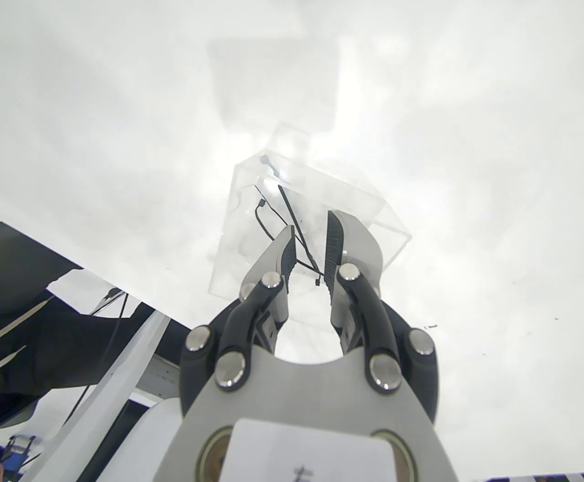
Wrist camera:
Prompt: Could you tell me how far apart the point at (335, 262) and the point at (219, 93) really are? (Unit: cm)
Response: 11 centimetres

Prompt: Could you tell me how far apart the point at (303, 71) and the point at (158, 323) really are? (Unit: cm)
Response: 54 centimetres

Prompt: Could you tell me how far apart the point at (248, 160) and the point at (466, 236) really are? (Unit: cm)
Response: 16 centimetres

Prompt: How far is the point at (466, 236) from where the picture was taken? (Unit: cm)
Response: 14 centimetres

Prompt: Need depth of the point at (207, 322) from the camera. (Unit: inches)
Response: 9 inches

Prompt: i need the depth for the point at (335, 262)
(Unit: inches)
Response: 4 inches

